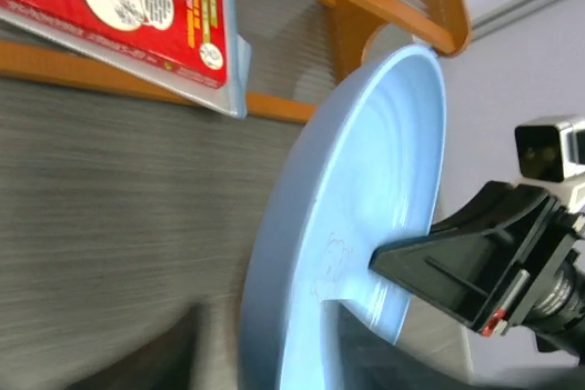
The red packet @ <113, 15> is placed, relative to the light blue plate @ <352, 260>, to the left in this shot.
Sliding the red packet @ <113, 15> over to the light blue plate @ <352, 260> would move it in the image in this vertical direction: down.
